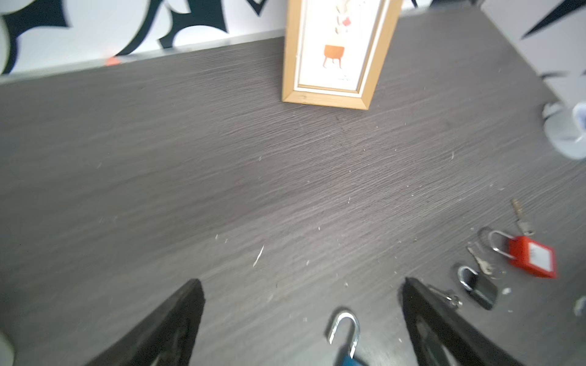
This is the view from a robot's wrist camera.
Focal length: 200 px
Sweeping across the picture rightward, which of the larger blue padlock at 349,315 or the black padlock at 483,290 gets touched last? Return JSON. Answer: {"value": "the black padlock"}
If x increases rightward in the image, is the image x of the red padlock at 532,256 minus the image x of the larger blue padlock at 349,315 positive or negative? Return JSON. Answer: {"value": "positive"}
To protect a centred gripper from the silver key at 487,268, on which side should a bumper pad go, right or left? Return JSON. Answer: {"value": "right"}
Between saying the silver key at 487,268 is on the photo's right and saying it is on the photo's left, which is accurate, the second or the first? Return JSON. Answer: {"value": "the first"}
